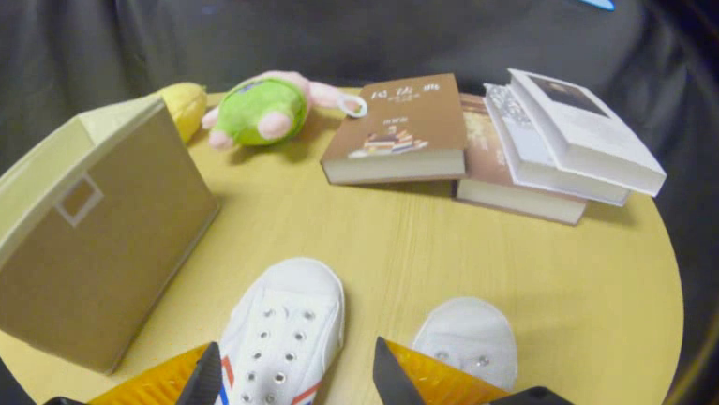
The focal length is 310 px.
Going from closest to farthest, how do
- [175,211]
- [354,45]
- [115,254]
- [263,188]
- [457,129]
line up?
1. [115,254]
2. [175,211]
3. [457,129]
4. [263,188]
5. [354,45]

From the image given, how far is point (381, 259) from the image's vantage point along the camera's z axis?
11.43 inches

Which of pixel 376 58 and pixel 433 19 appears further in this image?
pixel 376 58

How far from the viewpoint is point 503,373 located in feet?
0.52

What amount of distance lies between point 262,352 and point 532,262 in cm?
26.5

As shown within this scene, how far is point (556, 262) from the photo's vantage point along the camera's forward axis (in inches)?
10.61

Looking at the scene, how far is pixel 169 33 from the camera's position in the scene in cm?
67.7

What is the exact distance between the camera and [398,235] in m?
0.31

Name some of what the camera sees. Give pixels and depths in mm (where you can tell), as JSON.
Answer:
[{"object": "beige fabric storage box", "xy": [85, 236], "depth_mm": 172}, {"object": "brown book", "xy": [396, 131], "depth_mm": 362}, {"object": "round wooden table", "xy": [563, 292]}]

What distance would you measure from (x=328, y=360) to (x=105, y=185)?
0.24 metres

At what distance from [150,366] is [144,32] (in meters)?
1.06

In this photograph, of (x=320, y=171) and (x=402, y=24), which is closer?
(x=320, y=171)

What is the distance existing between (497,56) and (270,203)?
625mm

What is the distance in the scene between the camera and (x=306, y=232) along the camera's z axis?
1.050 feet

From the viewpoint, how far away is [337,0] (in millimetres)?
582

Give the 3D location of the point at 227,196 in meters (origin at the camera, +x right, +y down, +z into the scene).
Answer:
(-0.170, -0.011, 0.372)

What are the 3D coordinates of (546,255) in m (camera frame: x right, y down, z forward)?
(0.201, 0.056, 0.277)

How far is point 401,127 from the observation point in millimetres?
369
